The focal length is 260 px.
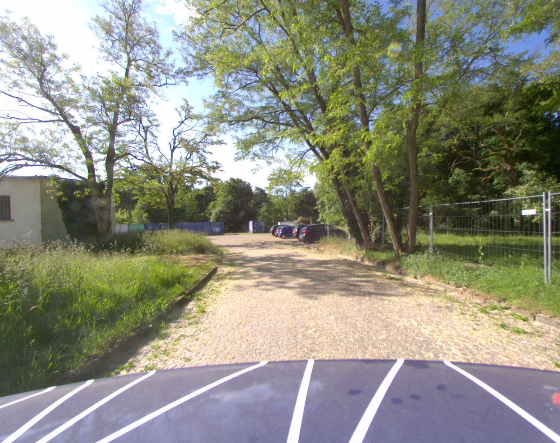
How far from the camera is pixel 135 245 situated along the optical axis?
674 inches

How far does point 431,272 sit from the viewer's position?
21.8 feet

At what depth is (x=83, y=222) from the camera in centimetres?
2017

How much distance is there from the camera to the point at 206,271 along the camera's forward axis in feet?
34.6

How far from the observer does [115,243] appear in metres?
17.1

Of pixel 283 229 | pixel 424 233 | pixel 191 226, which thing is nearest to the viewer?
pixel 424 233

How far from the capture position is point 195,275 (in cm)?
887

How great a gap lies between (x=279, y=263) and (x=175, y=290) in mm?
5615

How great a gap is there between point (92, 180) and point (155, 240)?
4.96 metres

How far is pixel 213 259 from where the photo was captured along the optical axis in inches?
593

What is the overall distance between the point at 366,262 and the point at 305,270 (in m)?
2.78

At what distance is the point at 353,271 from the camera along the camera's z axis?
29.7 ft

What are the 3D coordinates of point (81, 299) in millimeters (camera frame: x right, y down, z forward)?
(-3250, 1292, 4810)

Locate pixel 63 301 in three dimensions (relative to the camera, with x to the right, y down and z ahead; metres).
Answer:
(-3.33, 1.26, 4.56)

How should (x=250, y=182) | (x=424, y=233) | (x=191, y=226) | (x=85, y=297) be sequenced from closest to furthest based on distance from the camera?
(x=85, y=297) < (x=424, y=233) < (x=191, y=226) < (x=250, y=182)

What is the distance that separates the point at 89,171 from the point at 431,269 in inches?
758

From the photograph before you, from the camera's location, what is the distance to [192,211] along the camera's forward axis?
77691mm

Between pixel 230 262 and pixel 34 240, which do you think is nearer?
pixel 230 262

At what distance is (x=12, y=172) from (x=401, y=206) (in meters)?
20.0

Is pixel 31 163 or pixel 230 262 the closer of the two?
pixel 230 262

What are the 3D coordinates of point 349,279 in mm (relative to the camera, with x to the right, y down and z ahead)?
(2134, 1746, 7779)

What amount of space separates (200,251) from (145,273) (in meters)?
11.2

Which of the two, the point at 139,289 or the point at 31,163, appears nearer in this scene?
the point at 139,289
